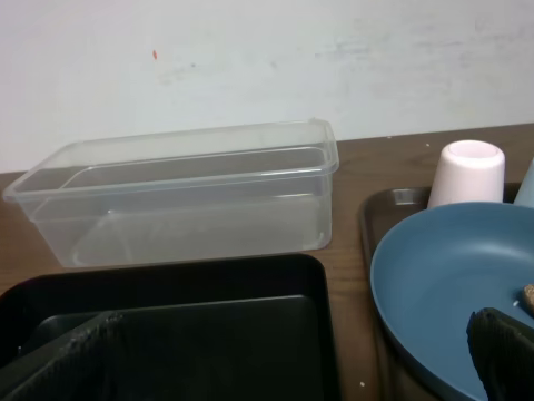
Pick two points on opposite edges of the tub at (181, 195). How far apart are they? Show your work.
Physical span ≈ 28.9 cm
Edges: (22, 209), (332, 183)
Span in the image = √((332 - 22)² + (209 - 183)²) = 311 px
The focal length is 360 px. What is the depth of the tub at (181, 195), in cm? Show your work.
Distance from the camera = focal length · physical span / span in the image = 360 · 28.9 / 311 = 33.5 cm
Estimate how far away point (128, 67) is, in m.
0.536
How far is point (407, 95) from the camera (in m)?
0.580
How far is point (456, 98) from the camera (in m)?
0.585
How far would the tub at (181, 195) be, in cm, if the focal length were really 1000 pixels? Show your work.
Distance from the camera = focal length · physical span / span in the image = 1000 · 28.9 / 311 = 92.9 cm
